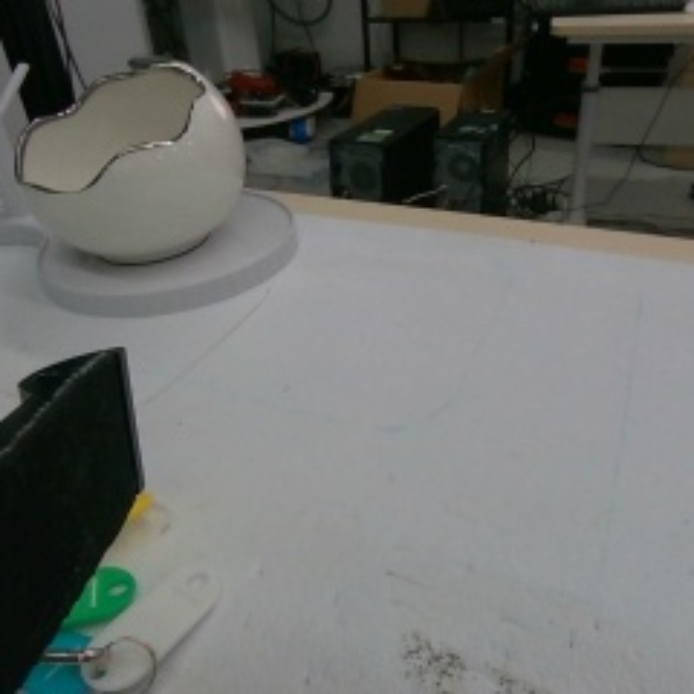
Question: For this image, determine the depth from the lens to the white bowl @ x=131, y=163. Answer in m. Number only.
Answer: 0.325

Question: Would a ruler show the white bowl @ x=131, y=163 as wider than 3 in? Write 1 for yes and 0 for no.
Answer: 1

